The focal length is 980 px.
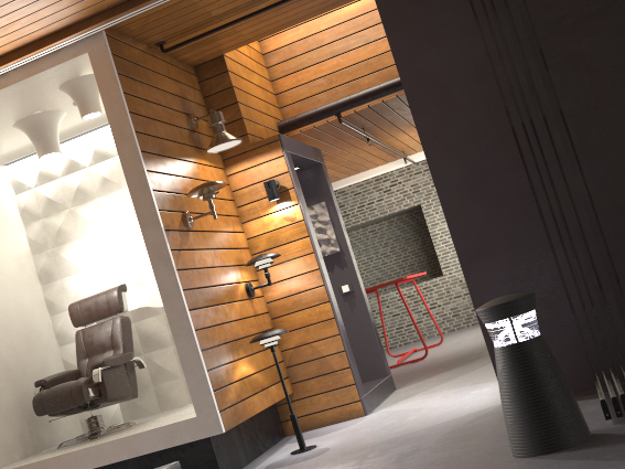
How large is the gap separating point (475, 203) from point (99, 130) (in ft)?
11.8

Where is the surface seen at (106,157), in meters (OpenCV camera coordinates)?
(-1.72, -0.65, 8.07)

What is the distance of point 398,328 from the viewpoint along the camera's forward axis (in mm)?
15428

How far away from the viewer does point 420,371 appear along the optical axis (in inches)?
396

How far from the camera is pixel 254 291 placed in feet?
24.5

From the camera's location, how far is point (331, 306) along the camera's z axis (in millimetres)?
7669

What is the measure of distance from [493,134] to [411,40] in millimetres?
743

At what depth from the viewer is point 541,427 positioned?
428 cm

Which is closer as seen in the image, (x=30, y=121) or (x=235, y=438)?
(x=235, y=438)

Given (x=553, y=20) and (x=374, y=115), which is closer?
(x=553, y=20)

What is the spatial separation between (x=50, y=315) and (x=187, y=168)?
2136 mm

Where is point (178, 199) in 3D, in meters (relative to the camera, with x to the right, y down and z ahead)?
(-0.92, -0.24, 6.60)

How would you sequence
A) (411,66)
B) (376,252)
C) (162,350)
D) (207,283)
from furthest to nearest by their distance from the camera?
(376,252), (162,350), (207,283), (411,66)

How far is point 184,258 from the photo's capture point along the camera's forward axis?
636 cm

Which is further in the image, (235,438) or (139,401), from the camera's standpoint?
(139,401)

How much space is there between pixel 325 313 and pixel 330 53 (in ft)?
8.87

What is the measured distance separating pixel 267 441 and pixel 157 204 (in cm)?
216

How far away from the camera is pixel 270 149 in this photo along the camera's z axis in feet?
25.5

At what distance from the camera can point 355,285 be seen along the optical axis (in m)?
8.92

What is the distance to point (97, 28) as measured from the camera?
6138mm

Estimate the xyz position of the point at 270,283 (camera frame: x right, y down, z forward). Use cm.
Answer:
(-32, 37, 739)

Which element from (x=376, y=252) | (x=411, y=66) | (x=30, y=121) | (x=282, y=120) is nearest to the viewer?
(x=411, y=66)

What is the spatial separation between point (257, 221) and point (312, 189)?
133 centimetres
